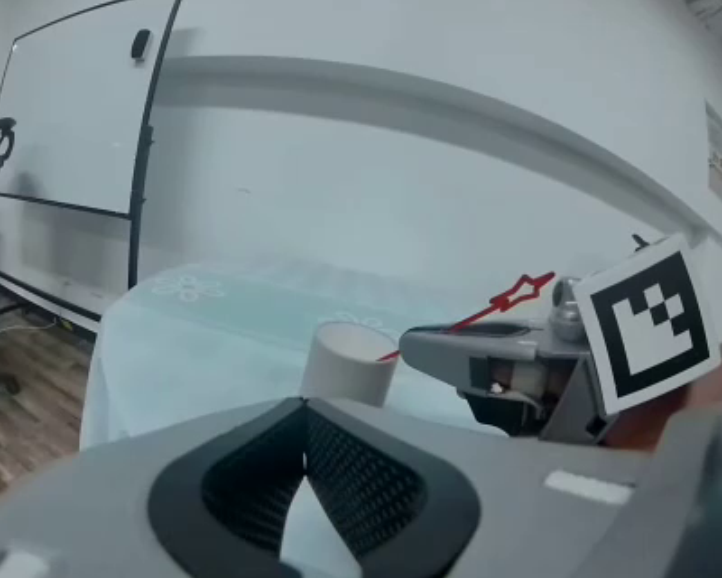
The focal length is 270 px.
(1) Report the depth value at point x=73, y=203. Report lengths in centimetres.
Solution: 66.0
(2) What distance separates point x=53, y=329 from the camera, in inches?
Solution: 40.7
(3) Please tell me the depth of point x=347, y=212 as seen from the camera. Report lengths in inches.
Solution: 41.9
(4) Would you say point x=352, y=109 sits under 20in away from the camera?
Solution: No.
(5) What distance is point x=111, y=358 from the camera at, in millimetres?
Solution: 241
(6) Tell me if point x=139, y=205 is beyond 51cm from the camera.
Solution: Yes.
